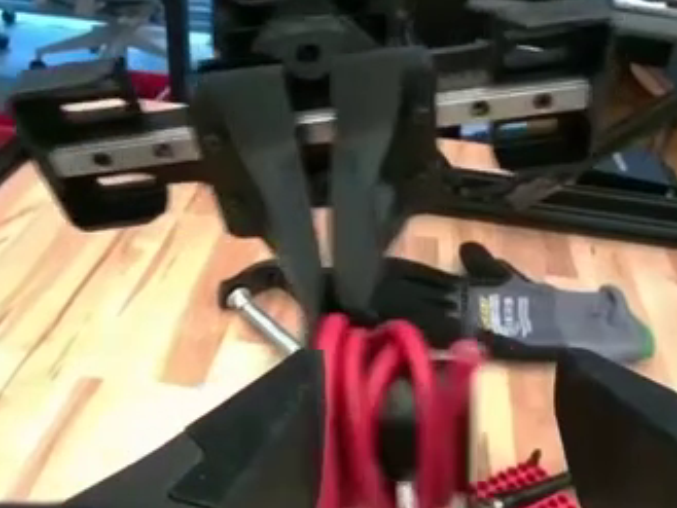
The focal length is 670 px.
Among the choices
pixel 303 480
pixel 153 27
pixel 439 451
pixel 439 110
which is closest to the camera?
pixel 303 480

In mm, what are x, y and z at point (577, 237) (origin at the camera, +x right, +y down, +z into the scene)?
(243, -17, 665)

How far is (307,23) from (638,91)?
1.277 metres

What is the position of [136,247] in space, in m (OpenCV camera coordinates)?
(-0.178, -0.005, 0.599)

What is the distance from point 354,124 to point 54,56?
3150 millimetres

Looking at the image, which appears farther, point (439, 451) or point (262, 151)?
point (262, 151)

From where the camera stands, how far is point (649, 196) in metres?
0.706

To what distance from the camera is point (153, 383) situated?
0.470 metres

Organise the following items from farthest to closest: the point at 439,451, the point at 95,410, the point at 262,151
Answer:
the point at 95,410 > the point at 262,151 > the point at 439,451

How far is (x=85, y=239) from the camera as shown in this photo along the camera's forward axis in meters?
0.602

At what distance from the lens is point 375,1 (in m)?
0.207

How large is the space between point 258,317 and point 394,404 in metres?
0.391

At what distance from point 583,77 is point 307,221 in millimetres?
104

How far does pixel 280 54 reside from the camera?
19.8 cm

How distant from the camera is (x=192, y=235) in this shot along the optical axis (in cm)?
62.0

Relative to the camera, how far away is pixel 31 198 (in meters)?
0.653

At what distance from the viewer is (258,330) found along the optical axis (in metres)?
0.522

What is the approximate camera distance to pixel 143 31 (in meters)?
2.873

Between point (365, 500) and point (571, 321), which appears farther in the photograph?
point (571, 321)

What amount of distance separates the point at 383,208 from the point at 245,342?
345mm

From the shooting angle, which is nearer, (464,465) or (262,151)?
(464,465)

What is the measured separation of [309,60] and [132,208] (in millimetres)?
84

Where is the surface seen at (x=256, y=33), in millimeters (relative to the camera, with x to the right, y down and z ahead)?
(-25, -67, 206)
